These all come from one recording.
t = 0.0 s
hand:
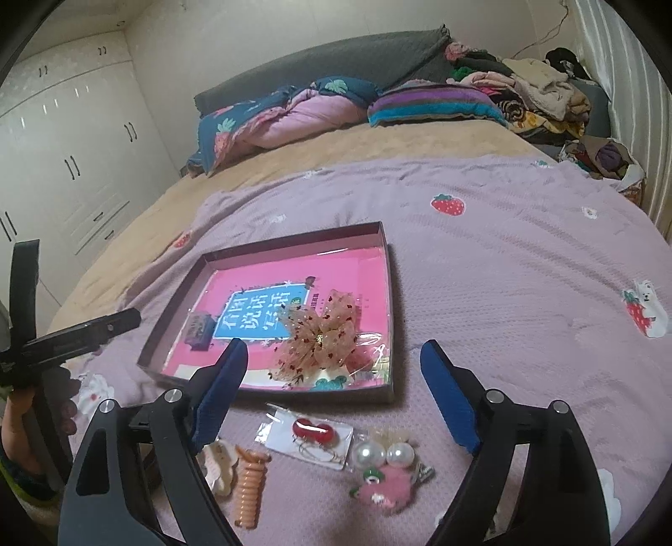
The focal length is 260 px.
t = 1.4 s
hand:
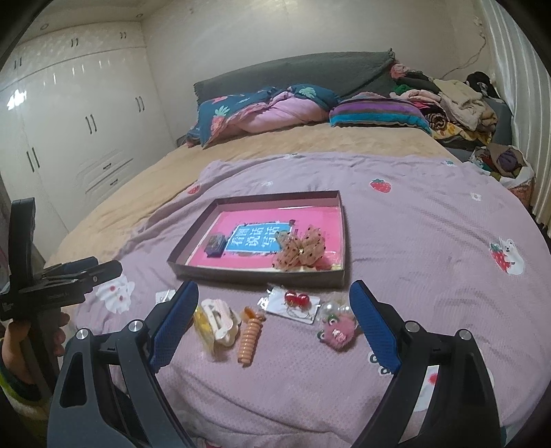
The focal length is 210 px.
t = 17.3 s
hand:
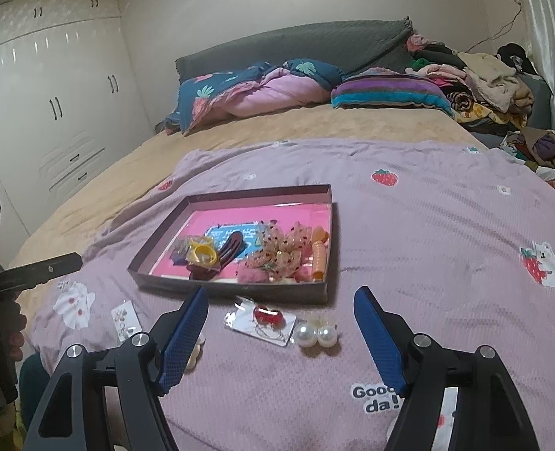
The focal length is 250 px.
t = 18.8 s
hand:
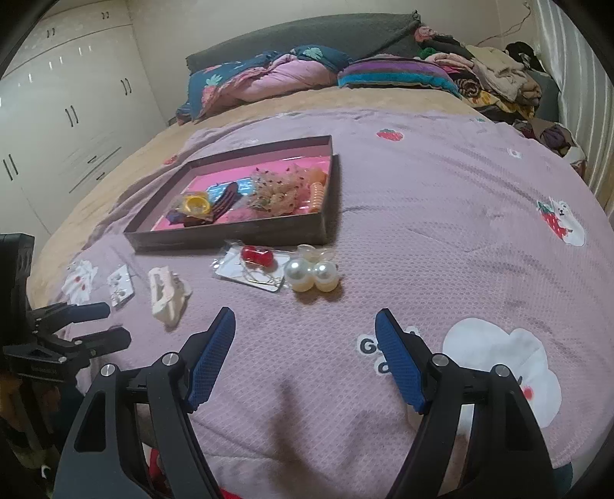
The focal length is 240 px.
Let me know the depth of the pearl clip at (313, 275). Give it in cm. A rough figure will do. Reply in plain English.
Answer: It's roughly 19 centimetres from the lens.
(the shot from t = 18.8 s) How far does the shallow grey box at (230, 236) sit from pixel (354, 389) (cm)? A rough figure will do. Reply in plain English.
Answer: About 19 centimetres.
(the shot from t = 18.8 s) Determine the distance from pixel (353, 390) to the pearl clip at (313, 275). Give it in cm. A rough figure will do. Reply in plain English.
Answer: I'd say 9 centimetres.
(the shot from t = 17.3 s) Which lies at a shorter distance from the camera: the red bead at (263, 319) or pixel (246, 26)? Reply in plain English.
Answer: That would be the red bead at (263, 319).
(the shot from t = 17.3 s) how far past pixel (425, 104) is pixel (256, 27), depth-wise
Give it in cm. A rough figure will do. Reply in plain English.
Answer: Roughly 79 centimetres.
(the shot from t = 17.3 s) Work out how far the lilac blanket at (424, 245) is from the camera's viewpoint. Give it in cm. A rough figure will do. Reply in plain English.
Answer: It's 31 centimetres away.
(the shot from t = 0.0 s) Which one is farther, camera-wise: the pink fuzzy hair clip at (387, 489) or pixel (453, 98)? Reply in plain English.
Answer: Pixel (453, 98) is the farther one.
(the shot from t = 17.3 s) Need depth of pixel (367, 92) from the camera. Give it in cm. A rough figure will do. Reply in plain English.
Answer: That's 103 centimetres.
